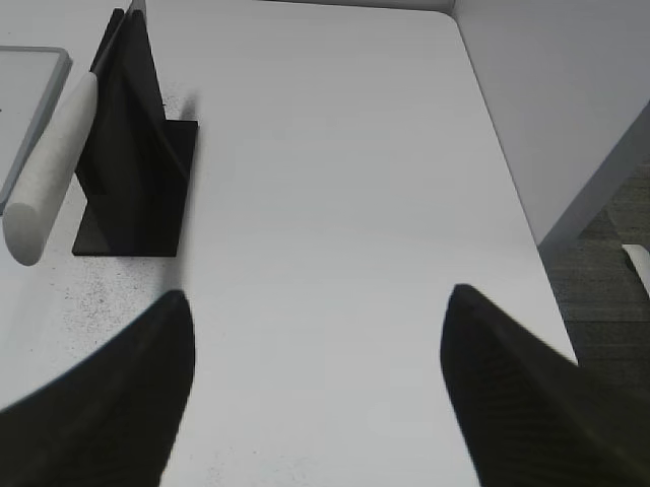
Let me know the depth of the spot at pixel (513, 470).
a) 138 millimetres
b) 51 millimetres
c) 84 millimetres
c)
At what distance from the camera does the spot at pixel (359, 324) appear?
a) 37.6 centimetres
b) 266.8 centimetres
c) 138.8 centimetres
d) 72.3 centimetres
a)
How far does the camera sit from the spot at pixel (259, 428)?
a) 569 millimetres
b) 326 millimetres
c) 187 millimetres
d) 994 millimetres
b)
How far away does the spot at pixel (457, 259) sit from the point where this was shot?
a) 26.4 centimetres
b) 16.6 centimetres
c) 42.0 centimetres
c)
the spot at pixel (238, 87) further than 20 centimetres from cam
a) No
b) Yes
b)
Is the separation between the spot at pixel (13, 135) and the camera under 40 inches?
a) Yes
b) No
a)
